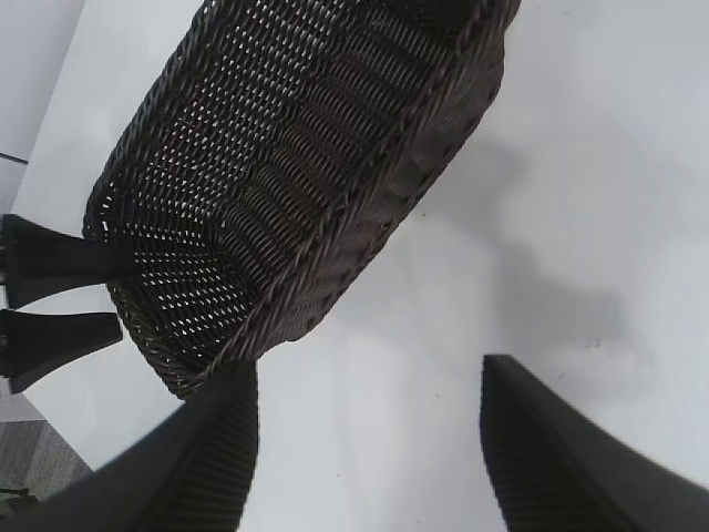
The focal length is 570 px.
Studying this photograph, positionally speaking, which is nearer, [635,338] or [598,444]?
[598,444]

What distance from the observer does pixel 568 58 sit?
354 mm

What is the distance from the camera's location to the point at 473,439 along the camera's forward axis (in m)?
0.324

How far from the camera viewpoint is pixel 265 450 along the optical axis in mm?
394

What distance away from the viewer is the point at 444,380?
34.1 centimetres

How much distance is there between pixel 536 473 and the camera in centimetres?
8.8

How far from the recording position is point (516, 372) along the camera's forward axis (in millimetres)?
106

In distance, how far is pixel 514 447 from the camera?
3.87 inches

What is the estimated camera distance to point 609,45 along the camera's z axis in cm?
34.2

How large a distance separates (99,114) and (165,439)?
23.50 inches

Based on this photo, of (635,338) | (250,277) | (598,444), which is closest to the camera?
(598,444)

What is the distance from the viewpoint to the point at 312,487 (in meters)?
0.368

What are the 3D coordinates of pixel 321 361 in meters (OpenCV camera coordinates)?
(-0.025, 0.074, 0.388)

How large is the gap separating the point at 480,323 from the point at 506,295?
0.075ft

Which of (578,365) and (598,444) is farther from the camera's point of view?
(578,365)

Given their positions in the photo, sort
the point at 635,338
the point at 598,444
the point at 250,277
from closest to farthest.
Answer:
the point at 598,444, the point at 635,338, the point at 250,277

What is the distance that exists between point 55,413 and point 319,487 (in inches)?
11.33

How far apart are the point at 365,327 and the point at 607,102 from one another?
0.202m

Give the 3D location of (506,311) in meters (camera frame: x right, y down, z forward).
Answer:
(0.087, 0.034, 0.333)

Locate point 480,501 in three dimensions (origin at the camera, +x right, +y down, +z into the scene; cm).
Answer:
(6.7, 13.6, 31.5)

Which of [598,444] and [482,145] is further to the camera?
[482,145]

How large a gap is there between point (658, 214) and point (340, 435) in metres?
0.228

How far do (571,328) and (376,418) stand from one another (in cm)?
13.0
